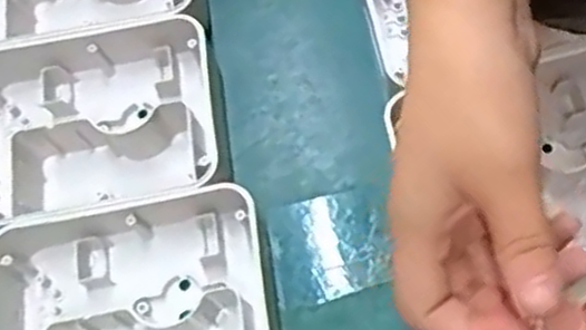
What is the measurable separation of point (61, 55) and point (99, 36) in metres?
0.023

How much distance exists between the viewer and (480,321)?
0.899 feet

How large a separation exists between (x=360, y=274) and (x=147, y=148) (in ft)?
0.434

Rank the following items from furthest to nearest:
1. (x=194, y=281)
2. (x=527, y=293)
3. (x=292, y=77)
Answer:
(x=292, y=77)
(x=194, y=281)
(x=527, y=293)

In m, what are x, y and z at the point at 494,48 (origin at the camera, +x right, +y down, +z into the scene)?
(0.066, -0.038, 0.259)

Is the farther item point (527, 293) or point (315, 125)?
point (315, 125)

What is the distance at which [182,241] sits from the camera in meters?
0.422

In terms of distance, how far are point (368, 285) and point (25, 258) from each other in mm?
173

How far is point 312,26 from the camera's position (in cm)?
47.3

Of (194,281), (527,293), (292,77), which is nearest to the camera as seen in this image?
(527,293)

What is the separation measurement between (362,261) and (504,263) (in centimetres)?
16.4

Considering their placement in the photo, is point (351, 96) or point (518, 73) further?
point (351, 96)

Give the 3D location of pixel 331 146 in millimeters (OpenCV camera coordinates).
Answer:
(21, -10, 442)

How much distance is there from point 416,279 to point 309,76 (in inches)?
8.09

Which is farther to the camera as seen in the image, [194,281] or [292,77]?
[292,77]

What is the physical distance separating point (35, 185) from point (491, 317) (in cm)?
26.9

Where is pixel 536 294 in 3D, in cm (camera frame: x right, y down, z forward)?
(7.6, 4.1, 24.9)

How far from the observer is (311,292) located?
1.364ft

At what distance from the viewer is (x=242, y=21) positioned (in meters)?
0.477

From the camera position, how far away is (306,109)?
0.451 metres

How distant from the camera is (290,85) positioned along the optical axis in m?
0.457

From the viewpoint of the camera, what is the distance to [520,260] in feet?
0.833

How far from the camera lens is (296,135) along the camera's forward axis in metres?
0.447
